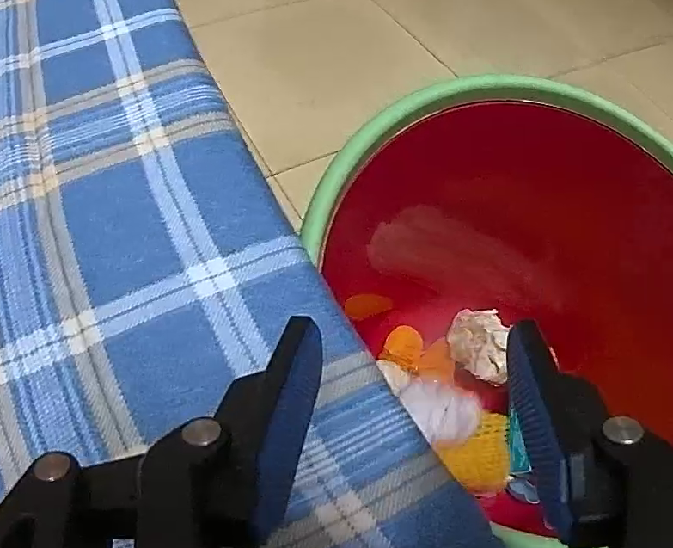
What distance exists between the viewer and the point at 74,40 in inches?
8.81

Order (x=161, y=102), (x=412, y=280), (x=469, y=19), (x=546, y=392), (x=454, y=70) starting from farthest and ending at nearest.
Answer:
(x=469, y=19), (x=454, y=70), (x=412, y=280), (x=161, y=102), (x=546, y=392)

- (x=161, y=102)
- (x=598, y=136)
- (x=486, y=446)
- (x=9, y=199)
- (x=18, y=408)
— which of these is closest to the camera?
(x=18, y=408)

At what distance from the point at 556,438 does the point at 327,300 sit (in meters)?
0.105

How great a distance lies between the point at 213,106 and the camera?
20.9cm

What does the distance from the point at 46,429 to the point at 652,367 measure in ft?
1.101

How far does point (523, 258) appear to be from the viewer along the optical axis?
37.0 cm

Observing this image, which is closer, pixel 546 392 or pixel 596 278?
pixel 546 392

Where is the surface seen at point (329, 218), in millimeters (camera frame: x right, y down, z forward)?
(-3, -23, 221)

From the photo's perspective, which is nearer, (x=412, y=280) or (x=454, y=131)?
(x=454, y=131)

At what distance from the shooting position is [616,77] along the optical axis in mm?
1212

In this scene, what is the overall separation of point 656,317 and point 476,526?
234 mm

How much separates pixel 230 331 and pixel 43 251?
76mm

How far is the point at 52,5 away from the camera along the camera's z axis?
0.236 m

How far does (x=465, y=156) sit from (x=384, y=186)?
5.6 centimetres

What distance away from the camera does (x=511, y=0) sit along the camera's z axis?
4.444ft

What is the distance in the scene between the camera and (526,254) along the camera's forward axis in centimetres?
36.5

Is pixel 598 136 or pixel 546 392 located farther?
pixel 598 136

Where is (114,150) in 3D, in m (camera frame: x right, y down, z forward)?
(-0.089, -0.046, 0.193)

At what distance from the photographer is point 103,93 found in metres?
0.208

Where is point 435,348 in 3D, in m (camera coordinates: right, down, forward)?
(0.081, 0.063, 0.433)

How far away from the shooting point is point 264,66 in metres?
1.073

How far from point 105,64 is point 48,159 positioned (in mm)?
59
